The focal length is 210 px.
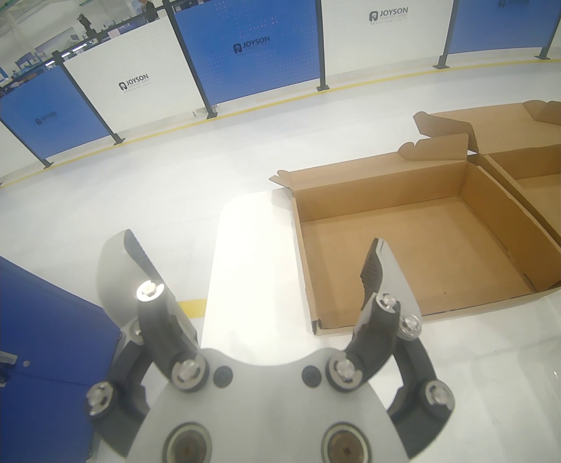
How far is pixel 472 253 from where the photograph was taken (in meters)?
0.305

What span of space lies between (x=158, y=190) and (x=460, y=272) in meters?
2.180

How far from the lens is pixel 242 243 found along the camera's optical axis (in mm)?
417

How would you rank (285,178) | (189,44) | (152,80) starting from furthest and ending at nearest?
(152,80)
(189,44)
(285,178)

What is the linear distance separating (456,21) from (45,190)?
212.97 inches

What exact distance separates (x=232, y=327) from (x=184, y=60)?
3105 mm

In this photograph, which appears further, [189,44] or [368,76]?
[368,76]

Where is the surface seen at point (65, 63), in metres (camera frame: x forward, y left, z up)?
(2.184, 2.432, 1.977)

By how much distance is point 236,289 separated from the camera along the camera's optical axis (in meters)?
0.358

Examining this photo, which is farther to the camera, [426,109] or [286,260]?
[426,109]

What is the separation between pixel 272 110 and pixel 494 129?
2.575 metres

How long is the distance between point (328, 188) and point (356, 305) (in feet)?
0.649

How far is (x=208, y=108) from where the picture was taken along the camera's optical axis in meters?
2.826

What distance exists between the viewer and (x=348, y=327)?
25.4 cm

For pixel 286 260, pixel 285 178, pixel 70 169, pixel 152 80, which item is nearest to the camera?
pixel 286 260

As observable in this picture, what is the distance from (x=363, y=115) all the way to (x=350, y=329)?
236.4 centimetres

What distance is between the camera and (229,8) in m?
2.002

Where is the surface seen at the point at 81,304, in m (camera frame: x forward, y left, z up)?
(0.886, 0.848, -0.324)

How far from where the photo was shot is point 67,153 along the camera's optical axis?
3.166 metres

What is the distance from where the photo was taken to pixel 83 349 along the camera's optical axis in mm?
840

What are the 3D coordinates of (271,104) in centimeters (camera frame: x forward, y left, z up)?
(271.5, 0.3, 166.7)

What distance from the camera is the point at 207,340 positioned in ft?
1.033

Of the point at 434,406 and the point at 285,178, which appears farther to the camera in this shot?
the point at 285,178
